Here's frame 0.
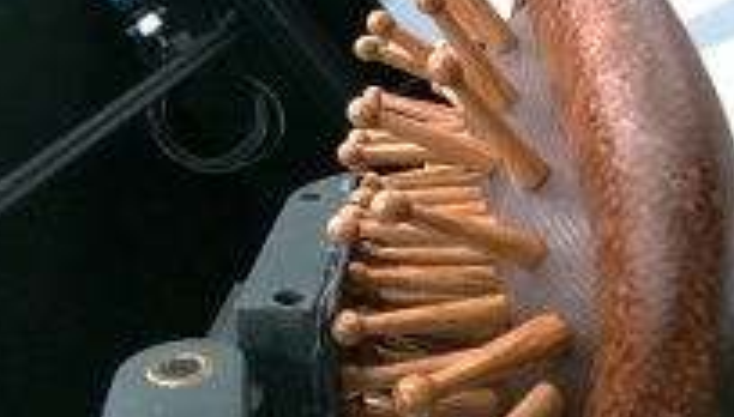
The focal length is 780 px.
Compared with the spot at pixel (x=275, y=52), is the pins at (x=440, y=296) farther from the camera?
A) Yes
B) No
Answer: B
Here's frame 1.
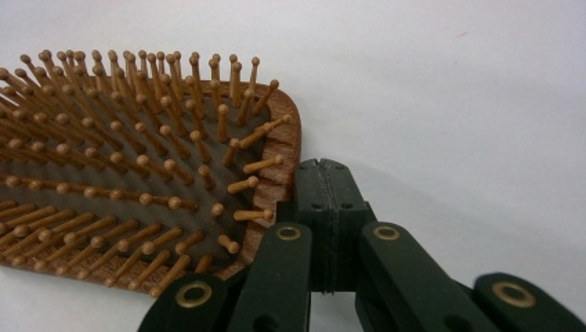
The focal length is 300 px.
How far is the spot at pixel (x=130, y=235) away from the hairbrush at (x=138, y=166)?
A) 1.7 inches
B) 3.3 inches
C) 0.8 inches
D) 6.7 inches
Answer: C
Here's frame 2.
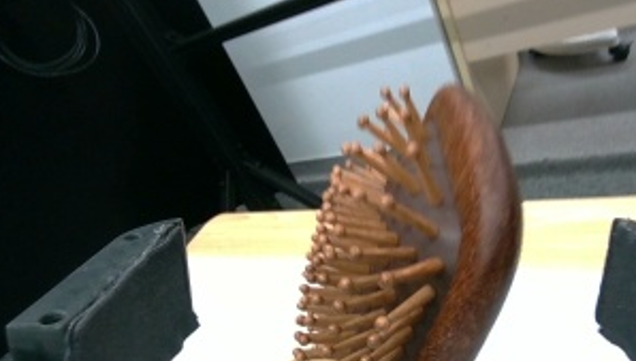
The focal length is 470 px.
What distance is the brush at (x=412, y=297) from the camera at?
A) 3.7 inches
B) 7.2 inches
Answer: A
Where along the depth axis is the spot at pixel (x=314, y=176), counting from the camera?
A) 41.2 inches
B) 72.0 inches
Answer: B
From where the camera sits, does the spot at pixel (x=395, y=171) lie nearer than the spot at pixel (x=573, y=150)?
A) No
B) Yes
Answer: B
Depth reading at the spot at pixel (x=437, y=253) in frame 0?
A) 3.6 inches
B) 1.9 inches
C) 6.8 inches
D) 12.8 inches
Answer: A
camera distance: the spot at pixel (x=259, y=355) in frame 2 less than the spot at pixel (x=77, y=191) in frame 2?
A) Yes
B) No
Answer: A
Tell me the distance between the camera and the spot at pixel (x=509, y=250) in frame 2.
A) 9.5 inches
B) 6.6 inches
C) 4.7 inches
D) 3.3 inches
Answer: D
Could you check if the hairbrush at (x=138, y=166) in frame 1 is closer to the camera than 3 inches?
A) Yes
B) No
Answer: B
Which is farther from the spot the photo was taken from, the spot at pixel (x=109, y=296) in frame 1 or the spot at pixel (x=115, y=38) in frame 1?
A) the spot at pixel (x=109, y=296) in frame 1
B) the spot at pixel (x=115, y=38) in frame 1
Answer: B
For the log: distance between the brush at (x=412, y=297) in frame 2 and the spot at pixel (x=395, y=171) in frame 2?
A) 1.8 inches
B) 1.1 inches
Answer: B
